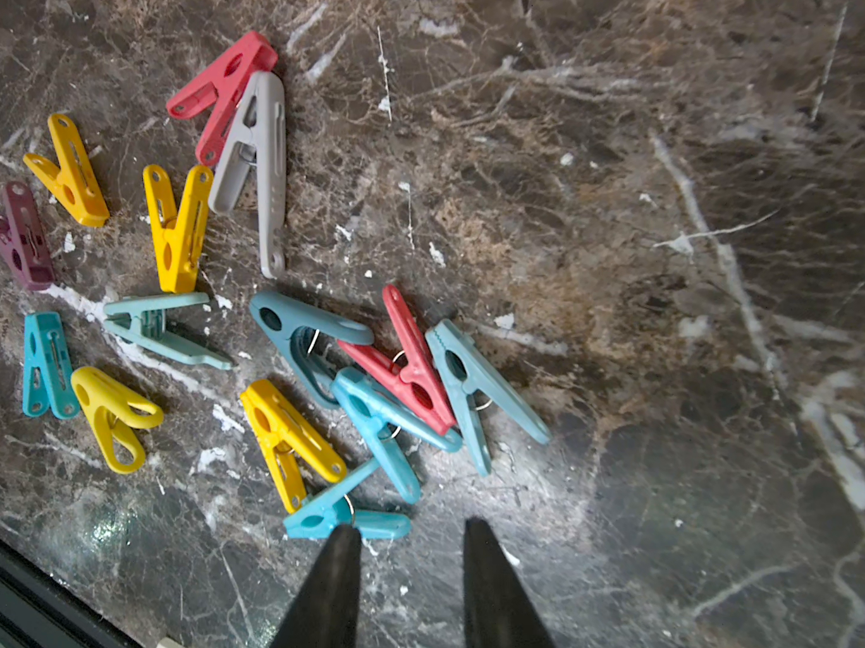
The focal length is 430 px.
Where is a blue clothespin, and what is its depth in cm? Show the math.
Pixel: (46, 355)
Edges: (51, 312), (51, 408)
Span in pixels = 408 - 312 = 96 px
Real span ≈ 4.9 cm
Depth = focal length × real span / span in pixels = 430 × 4.9 / 96 = 21.9 cm
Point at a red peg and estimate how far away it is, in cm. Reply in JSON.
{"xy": [413, 381], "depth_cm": 16.2}
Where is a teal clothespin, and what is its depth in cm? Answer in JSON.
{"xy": [134, 320], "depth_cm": 20.2}
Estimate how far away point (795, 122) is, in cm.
13.0
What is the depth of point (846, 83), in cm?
12.5
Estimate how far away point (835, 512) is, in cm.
13.3
